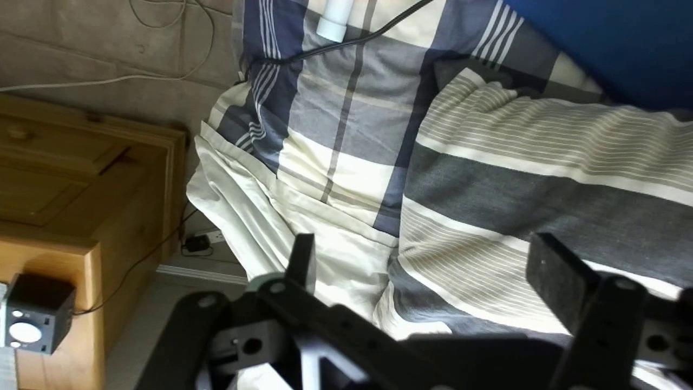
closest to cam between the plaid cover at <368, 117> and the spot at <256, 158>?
the plaid cover at <368, 117>
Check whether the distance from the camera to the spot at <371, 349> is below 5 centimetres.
no
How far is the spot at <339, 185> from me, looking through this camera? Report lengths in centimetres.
55.6 centimetres
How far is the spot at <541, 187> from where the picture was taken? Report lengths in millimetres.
368 millimetres
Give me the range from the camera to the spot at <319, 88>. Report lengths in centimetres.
49.6 centimetres
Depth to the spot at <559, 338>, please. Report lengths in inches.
15.8 inches
